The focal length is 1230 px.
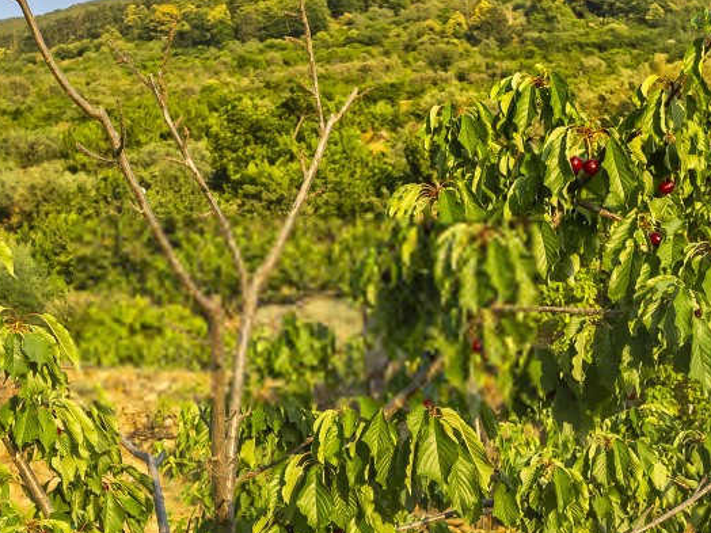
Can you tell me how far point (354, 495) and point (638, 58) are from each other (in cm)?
4512

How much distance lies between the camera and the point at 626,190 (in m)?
3.15

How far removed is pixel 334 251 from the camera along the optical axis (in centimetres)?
288

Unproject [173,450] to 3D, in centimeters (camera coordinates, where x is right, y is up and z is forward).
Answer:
(-100, -101, 665)

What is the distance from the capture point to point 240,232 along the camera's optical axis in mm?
3896

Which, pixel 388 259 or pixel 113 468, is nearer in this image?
pixel 388 259

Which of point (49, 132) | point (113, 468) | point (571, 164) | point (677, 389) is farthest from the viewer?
point (49, 132)

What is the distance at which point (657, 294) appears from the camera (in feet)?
8.92

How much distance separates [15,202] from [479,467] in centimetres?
1659

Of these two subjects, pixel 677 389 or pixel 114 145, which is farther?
pixel 677 389

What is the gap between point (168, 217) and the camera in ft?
15.5

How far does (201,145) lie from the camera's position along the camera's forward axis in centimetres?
655

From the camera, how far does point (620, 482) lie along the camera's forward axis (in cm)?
412

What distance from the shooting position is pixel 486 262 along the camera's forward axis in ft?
7.31

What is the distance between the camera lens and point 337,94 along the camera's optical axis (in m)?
35.2

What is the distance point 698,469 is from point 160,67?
2.71 metres

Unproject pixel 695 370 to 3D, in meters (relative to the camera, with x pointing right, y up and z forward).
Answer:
(0.71, -0.22, 2.60)

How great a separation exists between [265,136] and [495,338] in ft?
28.0

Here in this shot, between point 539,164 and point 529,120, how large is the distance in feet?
0.64

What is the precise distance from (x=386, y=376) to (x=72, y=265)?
4611 mm

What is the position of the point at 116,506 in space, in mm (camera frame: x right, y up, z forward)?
(-779, -781, 3946)

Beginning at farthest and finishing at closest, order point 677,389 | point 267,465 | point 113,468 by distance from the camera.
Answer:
point 677,389 → point 113,468 → point 267,465

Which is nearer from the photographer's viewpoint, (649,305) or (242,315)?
(649,305)
